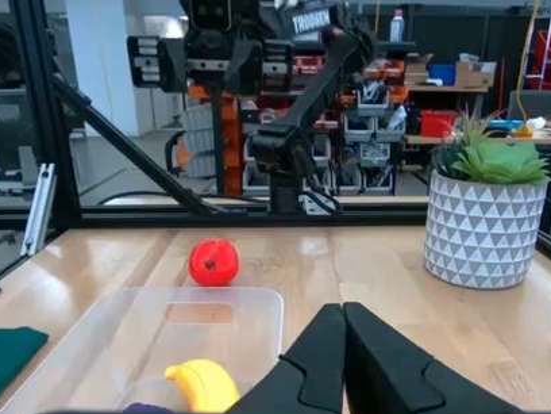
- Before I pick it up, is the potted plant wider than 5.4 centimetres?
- Yes.
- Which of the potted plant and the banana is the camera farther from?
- The potted plant.
